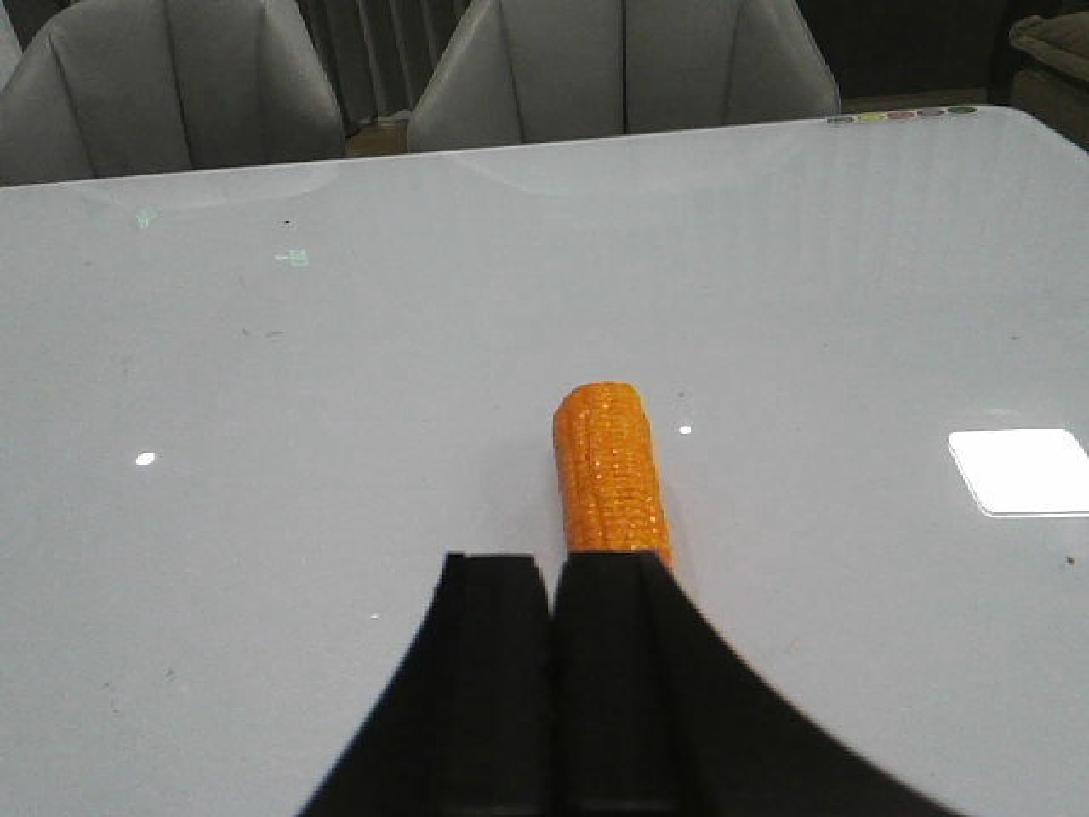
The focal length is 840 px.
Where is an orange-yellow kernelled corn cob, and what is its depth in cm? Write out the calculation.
Location: (599, 424)
Opposite edges: (560, 485), (654, 469)
Apparent size = √((654 − 560)² + (485 − 469)²) = 95 px
Real size ≈ 3.8 cm
Distance from the camera = focal length × real size / apparent size = 840 × 3.8 / 95 = 33.6 cm
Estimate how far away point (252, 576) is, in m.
0.358
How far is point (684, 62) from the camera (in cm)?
95.6
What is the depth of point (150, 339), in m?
0.563
